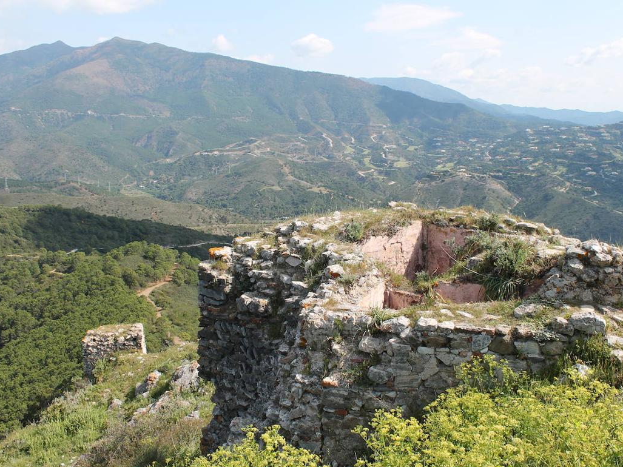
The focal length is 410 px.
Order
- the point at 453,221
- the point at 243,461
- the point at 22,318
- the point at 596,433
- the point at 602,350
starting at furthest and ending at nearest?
the point at 22,318, the point at 453,221, the point at 602,350, the point at 243,461, the point at 596,433

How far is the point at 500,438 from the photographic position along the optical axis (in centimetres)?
332

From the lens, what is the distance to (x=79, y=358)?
27.6 m

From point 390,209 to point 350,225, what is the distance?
243 centimetres

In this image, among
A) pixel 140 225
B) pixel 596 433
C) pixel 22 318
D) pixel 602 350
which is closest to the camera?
pixel 596 433

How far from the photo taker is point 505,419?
3.66m

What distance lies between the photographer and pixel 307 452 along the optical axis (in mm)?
3955

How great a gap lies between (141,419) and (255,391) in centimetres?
480

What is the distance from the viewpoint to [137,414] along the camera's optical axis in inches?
449

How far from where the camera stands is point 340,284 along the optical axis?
7.36 m

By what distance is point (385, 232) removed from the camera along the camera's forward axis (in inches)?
389

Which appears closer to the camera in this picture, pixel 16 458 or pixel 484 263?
pixel 484 263

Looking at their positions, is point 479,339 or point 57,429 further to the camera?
point 57,429

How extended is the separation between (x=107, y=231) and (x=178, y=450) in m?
62.3

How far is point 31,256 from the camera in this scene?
48.5 meters

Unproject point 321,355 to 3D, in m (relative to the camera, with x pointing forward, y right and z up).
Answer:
(5.92, 0.16, -1.78)

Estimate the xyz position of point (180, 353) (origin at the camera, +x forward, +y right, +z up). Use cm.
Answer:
(1618, -512, -471)

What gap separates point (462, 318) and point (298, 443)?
2.81m

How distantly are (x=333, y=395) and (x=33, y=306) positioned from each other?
1508 inches

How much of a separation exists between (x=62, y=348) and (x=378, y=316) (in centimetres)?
2948

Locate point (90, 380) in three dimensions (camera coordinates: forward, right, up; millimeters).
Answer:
(15395, -8184, -5458)

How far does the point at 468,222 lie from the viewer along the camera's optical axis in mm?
10069

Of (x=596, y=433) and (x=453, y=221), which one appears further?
(x=453, y=221)
